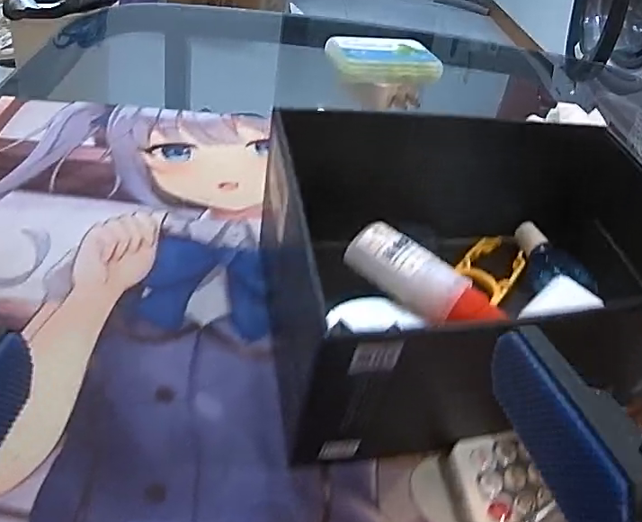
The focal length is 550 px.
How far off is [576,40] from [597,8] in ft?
0.425

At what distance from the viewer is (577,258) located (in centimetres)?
27.1

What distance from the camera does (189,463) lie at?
0.176 metres

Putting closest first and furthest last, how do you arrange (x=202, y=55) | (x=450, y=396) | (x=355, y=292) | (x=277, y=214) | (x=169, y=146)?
(x=450, y=396) < (x=277, y=214) < (x=355, y=292) < (x=169, y=146) < (x=202, y=55)

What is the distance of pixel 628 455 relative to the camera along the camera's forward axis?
0.072 meters

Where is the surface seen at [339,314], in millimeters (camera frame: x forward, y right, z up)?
(210, 7, -20)

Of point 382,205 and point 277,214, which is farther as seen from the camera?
point 382,205

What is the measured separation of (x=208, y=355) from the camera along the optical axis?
21.2 cm

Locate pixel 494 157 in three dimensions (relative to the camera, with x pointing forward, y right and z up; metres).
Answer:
(0.250, 0.083, 0.046)

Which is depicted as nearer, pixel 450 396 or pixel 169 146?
pixel 450 396

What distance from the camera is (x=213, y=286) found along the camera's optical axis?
0.787 feet

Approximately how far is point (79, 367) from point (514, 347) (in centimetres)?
15.8

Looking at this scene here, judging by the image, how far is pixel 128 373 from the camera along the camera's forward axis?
7.79 inches

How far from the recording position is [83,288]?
0.736ft

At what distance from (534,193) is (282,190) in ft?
0.482

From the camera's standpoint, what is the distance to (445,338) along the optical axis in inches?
5.60

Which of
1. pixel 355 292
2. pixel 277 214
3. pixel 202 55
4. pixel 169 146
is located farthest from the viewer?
pixel 202 55

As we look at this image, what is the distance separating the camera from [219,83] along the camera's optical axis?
1.308 ft

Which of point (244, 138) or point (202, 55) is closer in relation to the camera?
point (244, 138)

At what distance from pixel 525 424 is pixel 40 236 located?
228 mm

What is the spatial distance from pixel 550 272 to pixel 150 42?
0.385 metres

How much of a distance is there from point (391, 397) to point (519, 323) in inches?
1.64

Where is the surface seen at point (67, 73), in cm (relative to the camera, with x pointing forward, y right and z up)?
(38.0, -19.7, 14.2)
